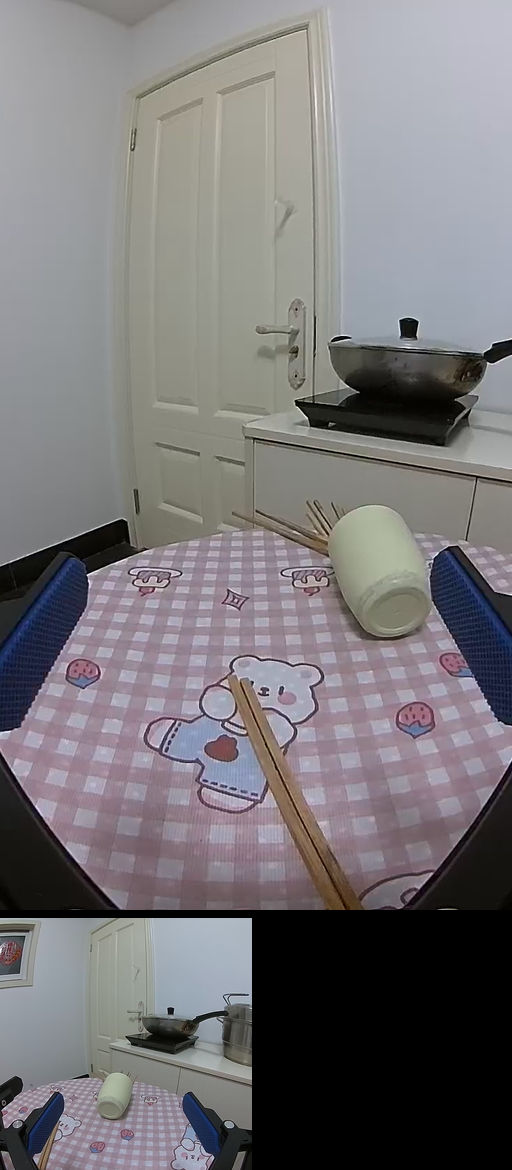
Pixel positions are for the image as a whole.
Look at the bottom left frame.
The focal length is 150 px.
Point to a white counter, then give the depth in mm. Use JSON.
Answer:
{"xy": [220, 1061], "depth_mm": 505}

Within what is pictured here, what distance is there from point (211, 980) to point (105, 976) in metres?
1.049

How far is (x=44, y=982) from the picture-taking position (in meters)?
1.333

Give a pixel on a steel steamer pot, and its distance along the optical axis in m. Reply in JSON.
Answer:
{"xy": [249, 1037], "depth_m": 0.420}

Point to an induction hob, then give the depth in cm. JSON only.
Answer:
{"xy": [162, 1039], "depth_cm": 68.2}

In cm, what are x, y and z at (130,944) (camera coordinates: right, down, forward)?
(3.9, -90.5, 114.3)

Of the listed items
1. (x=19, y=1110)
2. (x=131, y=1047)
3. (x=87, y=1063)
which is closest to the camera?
(x=19, y=1110)

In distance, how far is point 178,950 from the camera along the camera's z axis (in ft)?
2.845

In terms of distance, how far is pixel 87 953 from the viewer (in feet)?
5.104

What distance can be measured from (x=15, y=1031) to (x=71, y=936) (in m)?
1.289

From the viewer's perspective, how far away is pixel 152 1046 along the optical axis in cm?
64.7

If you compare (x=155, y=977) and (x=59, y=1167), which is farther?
(x=155, y=977)

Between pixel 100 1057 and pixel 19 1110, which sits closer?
pixel 19 1110

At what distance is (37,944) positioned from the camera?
1.153 meters

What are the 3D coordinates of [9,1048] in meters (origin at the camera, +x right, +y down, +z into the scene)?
(-1.180, 0.024, 1.173)

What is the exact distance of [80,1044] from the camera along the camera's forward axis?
177.1 cm

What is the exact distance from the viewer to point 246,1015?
41.9 centimetres

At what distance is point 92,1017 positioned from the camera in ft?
5.469

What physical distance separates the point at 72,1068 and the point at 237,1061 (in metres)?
1.709

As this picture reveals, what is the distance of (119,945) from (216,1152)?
5.133 ft
